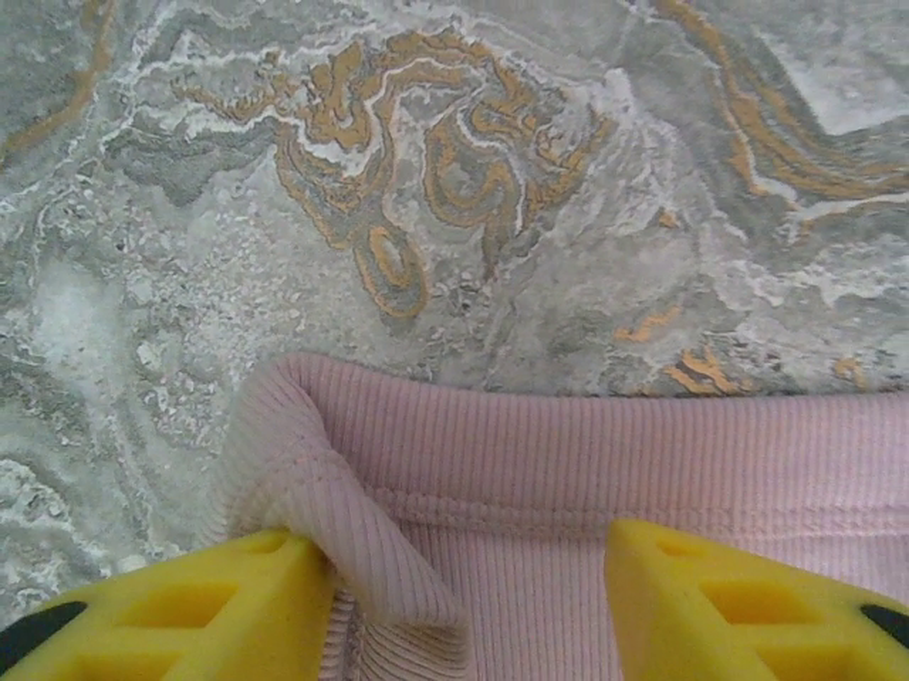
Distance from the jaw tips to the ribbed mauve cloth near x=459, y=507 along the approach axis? 0.6 centimetres
